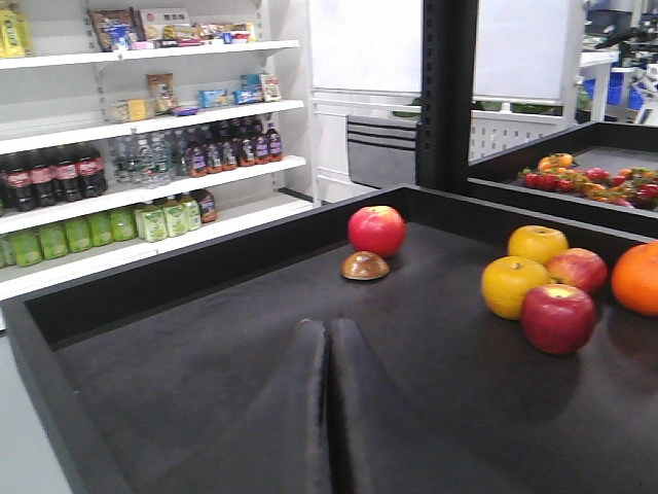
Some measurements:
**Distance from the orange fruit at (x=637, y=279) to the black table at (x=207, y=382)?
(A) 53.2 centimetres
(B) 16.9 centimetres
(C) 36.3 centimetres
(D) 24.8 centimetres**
A

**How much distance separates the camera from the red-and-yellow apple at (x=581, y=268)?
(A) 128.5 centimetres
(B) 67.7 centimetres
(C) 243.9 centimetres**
B

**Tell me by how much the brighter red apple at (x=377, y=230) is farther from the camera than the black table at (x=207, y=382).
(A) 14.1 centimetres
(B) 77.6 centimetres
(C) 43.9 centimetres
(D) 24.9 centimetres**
D

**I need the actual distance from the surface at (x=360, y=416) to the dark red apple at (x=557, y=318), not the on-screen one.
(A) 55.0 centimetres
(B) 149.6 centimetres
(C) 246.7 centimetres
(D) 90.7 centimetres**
A

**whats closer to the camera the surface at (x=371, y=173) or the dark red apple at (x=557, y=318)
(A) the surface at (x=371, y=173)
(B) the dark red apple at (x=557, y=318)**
B

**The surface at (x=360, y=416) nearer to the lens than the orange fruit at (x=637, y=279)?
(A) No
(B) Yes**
B

